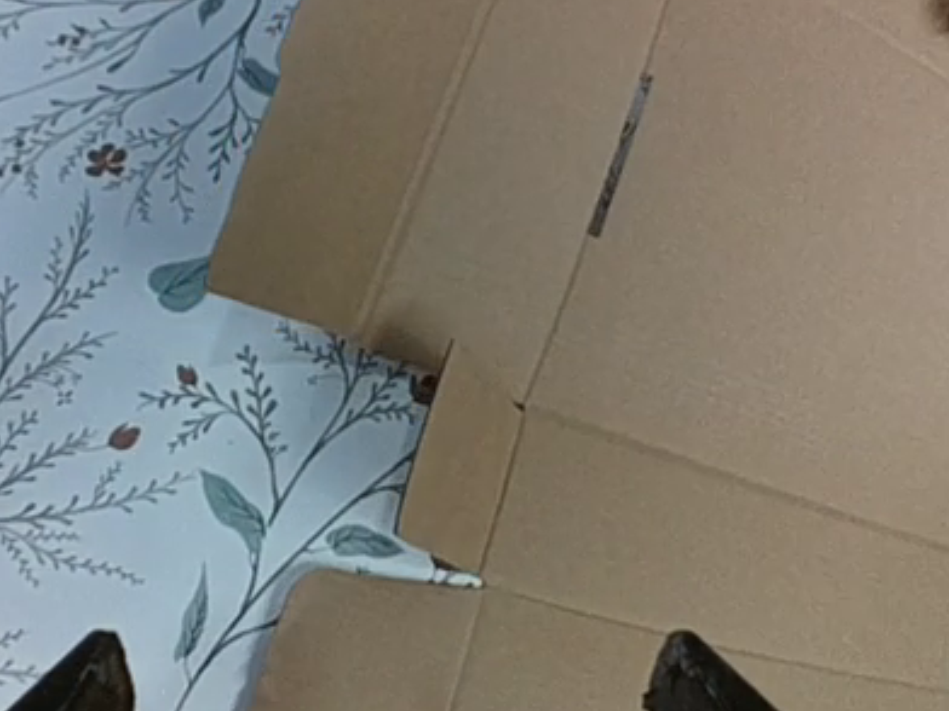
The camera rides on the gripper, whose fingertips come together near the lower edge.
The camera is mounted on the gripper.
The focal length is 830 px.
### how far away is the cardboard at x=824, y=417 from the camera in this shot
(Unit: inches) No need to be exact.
Roughly 11 inches.

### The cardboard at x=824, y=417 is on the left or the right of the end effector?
I'm going with right.

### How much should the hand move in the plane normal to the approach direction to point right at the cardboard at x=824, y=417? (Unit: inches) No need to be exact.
Go 6 inches to the right and 3 inches down.

